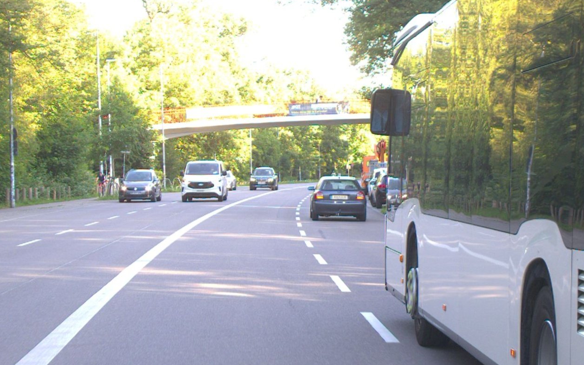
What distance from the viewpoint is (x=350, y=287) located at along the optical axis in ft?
69.1

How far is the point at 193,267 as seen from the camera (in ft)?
80.0

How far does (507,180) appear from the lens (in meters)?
9.72

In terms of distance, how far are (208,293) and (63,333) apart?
490 cm

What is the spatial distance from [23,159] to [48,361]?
62.3 metres

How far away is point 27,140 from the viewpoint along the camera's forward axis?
236 ft

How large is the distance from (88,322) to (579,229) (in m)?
9.05

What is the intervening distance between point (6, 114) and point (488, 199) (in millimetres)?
60253

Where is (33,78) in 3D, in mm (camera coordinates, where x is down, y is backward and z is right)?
(-4965, -76365, -12417)

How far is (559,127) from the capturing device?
8.18 meters

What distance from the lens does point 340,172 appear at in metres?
49.1

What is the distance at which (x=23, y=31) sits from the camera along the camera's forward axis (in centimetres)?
6600

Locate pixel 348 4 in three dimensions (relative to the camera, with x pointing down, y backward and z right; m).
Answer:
(-5.93, -53.63, 1.89)

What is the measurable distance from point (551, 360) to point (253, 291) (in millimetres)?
11929

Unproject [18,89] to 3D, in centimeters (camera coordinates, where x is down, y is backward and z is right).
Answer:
(-409, -7050, -1214)

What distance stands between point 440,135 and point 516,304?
411cm

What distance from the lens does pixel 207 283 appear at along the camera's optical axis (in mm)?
21217

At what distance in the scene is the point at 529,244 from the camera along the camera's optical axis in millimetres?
8943
